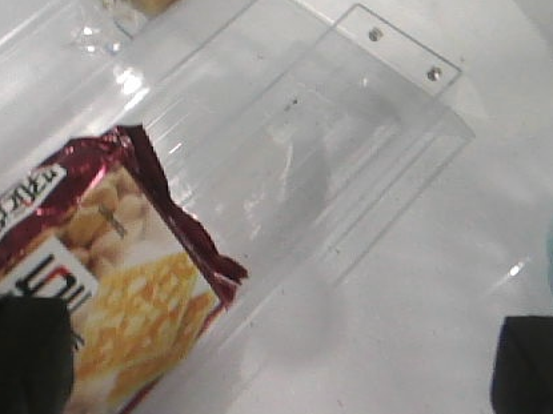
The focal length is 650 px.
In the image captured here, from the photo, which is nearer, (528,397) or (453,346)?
(528,397)

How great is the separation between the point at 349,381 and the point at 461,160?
144 millimetres

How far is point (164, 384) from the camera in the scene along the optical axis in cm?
33.2

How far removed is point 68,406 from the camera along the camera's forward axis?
27.7 cm

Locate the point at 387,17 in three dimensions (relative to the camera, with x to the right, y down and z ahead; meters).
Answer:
(0.073, -0.124, 0.428)

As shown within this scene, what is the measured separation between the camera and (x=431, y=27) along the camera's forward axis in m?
0.42

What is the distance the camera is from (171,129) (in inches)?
15.79

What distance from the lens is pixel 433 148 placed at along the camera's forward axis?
1.257ft

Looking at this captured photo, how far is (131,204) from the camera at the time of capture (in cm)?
25.6

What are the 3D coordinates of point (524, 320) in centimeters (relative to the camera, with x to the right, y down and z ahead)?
(3.9, 1.8, 10.2)

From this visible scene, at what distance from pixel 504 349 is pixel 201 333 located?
24.1 centimetres

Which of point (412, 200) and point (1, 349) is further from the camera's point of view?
point (412, 200)

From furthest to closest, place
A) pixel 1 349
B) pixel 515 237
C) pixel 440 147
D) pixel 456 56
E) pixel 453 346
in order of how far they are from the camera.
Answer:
pixel 456 56 → pixel 440 147 → pixel 515 237 → pixel 453 346 → pixel 1 349

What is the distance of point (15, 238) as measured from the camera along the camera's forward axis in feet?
0.77

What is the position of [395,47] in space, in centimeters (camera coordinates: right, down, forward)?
(7.6, -10.2, 41.7)

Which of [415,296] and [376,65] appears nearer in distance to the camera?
[415,296]

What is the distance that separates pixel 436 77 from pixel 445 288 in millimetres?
137

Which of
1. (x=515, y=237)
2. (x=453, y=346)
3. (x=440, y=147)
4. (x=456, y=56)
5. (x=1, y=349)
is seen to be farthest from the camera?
(x=456, y=56)

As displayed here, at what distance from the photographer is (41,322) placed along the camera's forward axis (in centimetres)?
9.8

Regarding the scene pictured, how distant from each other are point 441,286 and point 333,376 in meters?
0.07

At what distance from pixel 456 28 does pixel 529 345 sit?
36.1cm

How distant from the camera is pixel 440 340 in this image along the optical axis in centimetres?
33.5

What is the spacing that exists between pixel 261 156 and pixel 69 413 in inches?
7.01
